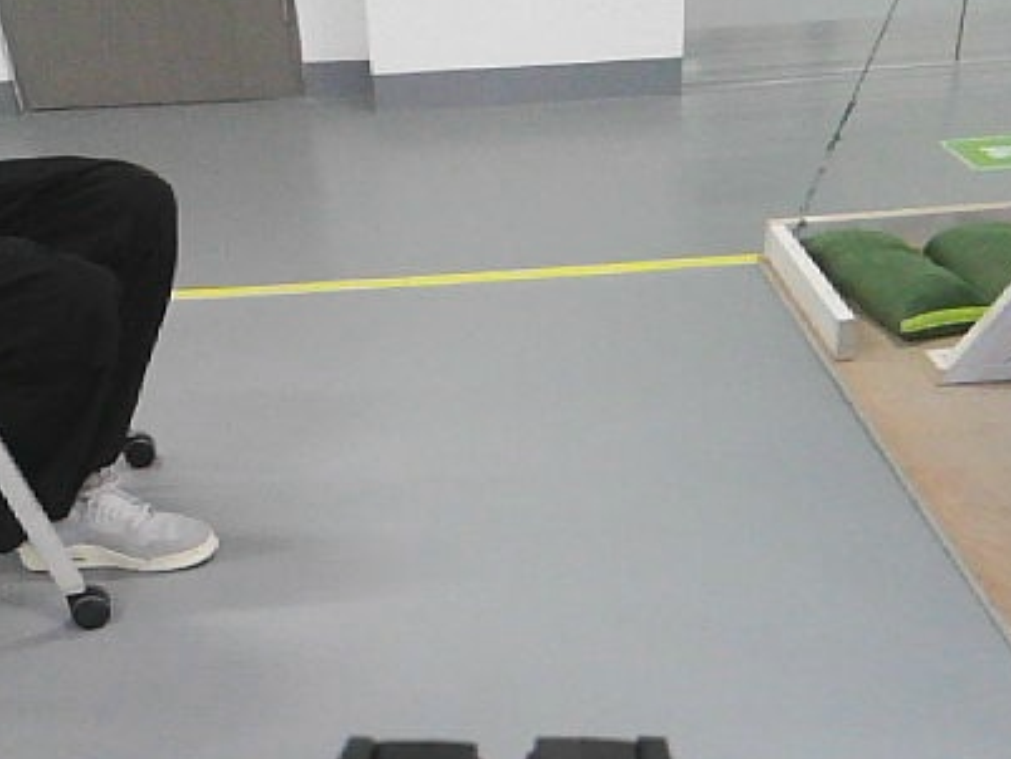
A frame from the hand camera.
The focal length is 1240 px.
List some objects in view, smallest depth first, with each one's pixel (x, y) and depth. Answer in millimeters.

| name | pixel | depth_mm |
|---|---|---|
| white sneaker | [106, 526] | 1777 |
| green sandbag | [883, 275] | 2352 |

